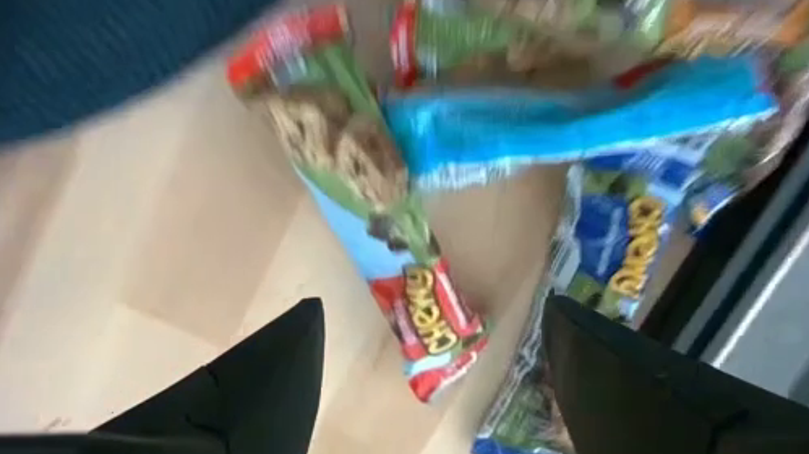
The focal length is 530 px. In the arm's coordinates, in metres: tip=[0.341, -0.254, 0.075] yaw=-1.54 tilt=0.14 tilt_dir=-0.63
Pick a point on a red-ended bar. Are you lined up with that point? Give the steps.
Red-ended bar: pixel (368, 190)
Where the gripper would land: (412, 246)
Offset right in the picture: about -0.014 m
Offset up in the picture: about 0.018 m
Picture right, in the arm's axes = (cos(yaw), sin(yaw)) = (cos(-1.54), sin(-1.54)) = (0.031, -1.000)
Picture up, in the arm's axes = (-sin(yaw), cos(yaw)) = (1.000, 0.031)
Move = offset right * picture right + offset up * picture up = -0.014 * (0.031, -1.000) + 0.018 * (1.000, 0.031) = (0.018, 0.015) m
Goal = tip + move = (0.341, -0.254) + (0.018, 0.015) = (0.359, -0.239) m
Length of the move = sqrt(0.018^2 + 0.015^2) = 0.023 m
Lined up (within 0.02 m)? 0.023 >= 0.02, so no
